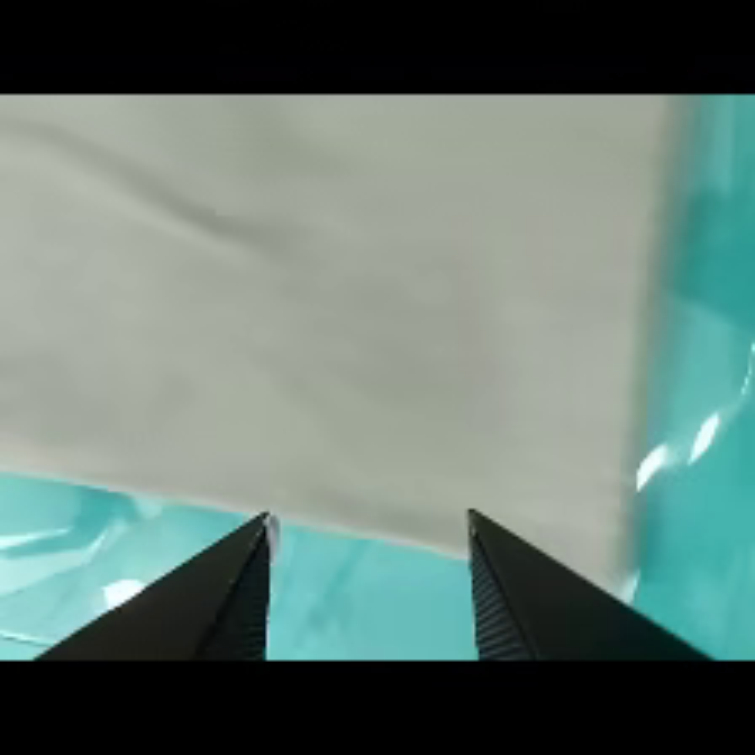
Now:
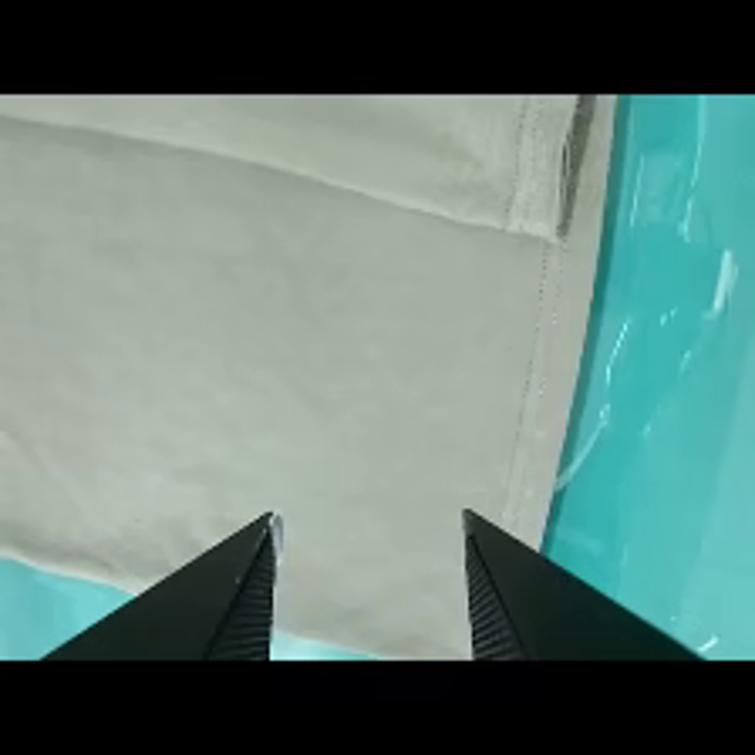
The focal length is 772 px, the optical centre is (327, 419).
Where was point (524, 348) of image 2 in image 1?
out of view
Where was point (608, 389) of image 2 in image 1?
out of view
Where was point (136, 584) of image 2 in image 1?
[111, 441]
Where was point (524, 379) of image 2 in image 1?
out of view
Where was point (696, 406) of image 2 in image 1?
out of view
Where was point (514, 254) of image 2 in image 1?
out of view
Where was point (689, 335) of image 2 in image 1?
out of view
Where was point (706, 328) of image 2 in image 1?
out of view
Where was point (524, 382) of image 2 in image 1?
out of view
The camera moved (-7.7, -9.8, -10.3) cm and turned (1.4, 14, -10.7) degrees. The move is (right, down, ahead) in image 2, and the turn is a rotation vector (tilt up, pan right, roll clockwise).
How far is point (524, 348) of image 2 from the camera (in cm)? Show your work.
In image 1: out of view, so can't triangulate
Depth by eye ≈ 30.5 cm
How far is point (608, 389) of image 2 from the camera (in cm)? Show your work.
In image 1: out of view, so can't triangulate
Depth by eye ≈ 30.4 cm
